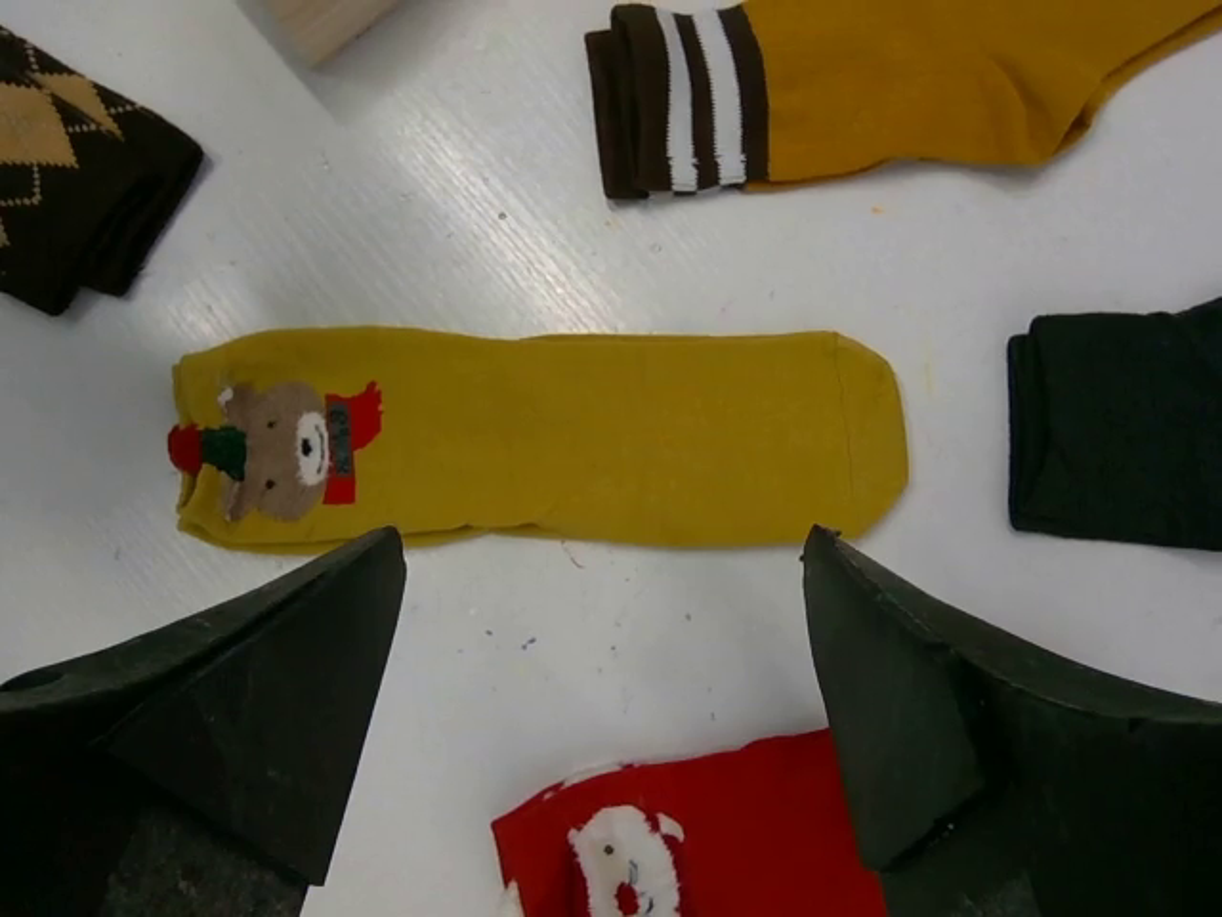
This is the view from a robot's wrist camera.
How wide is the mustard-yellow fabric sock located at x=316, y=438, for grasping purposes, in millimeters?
Approximately 75mm.

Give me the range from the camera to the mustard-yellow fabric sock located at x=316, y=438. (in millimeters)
Approximately 288mm.

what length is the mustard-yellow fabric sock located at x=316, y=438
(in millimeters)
Approximately 275mm.

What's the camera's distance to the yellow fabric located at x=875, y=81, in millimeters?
Approximately 297mm.

